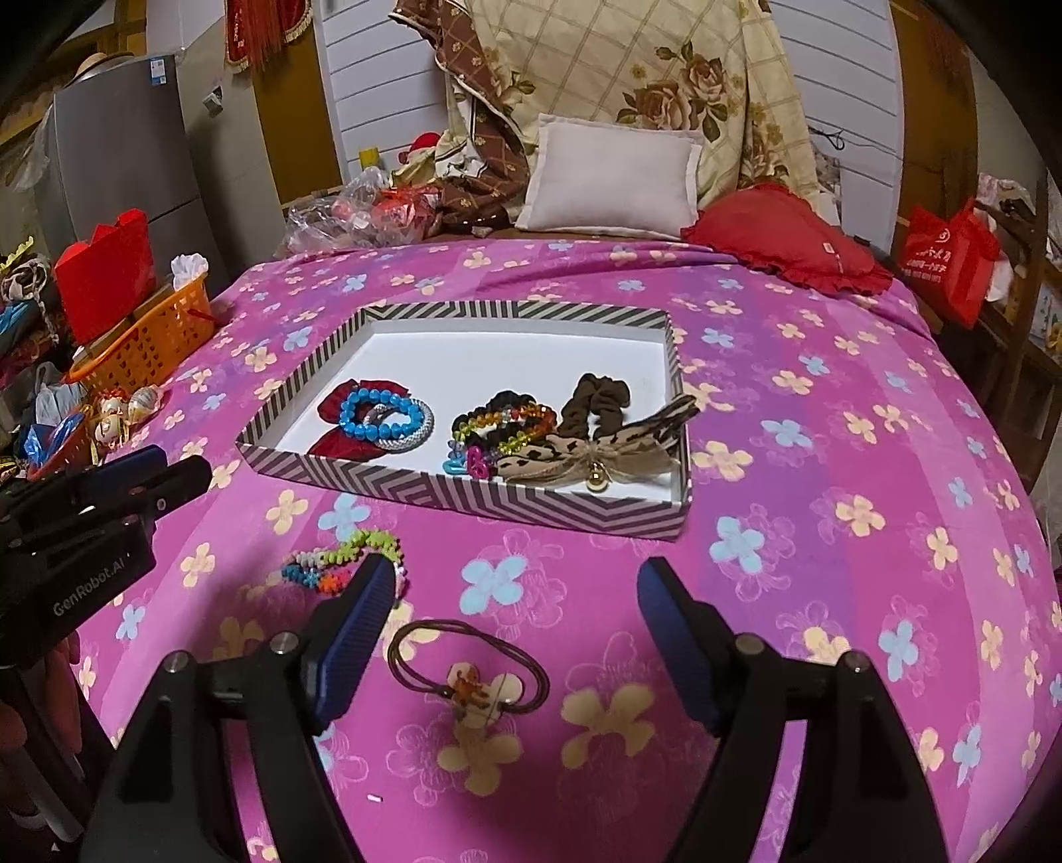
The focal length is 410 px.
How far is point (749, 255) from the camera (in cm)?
52.1
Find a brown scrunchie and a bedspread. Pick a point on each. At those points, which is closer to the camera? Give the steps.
Brown scrunchie: pixel (603, 397), depth ≈ 26.4 cm
Bedspread: pixel (798, 492), depth ≈ 22.2 cm
Compare the depths: 22.2 < 26.4
Closer to the camera: bedspread
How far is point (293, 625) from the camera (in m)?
0.20
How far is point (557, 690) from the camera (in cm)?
16.5
